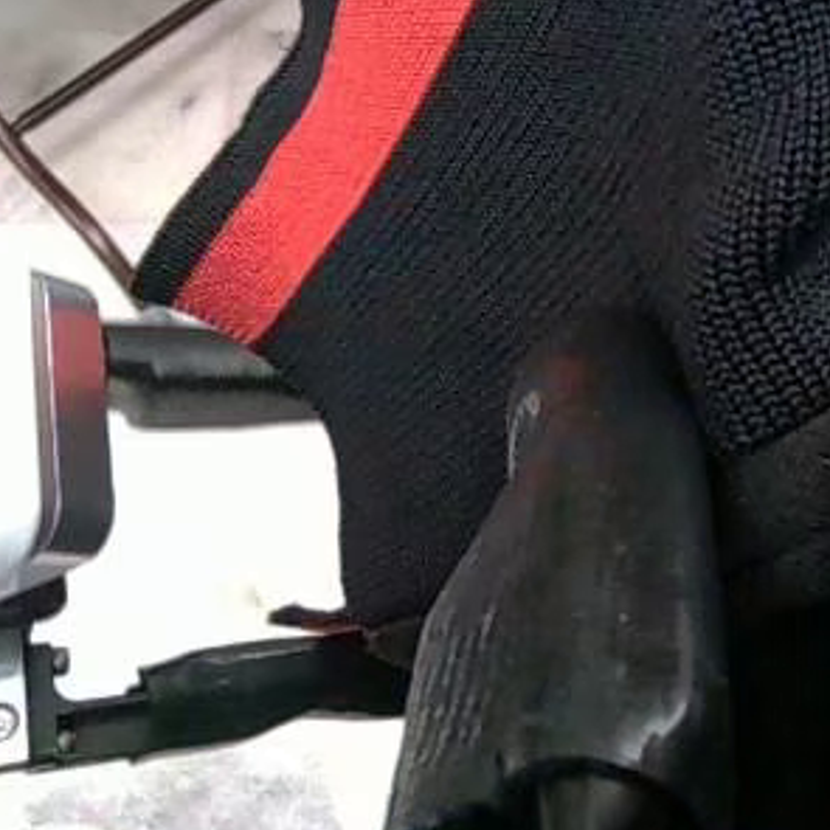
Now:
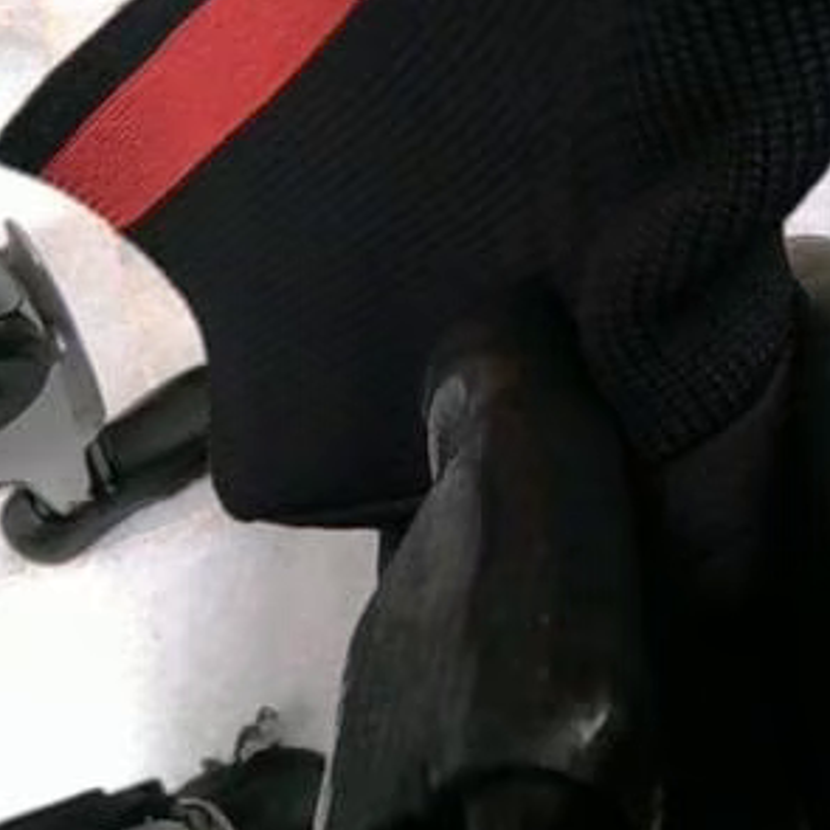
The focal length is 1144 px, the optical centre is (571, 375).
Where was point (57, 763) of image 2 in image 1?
out of view
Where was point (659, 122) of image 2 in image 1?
on the gripper
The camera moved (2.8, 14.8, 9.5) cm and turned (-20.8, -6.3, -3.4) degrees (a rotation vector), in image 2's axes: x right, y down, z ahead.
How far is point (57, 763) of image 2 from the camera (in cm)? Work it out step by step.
In image 1: out of view, so can't triangulate
Estimated depth ≈ 73.7 cm
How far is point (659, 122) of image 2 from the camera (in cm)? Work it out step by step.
In image 1: it moves with the camera, so can't triangulate
Estimated depth ≈ 7.1 cm
